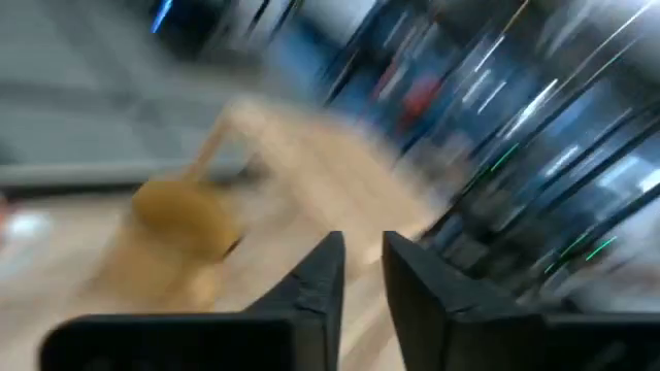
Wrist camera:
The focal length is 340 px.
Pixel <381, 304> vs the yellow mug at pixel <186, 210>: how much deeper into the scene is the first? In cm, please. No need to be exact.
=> 25 centimeters
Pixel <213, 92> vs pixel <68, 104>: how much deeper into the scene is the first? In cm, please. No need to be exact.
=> 105 centimeters
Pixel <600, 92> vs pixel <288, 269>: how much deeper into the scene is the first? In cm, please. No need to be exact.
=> 192 centimeters
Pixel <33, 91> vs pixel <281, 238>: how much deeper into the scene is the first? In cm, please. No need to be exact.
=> 101 centimeters
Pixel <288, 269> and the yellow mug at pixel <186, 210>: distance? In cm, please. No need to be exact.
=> 21 centimeters
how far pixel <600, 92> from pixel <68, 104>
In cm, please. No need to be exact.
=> 337 centimeters
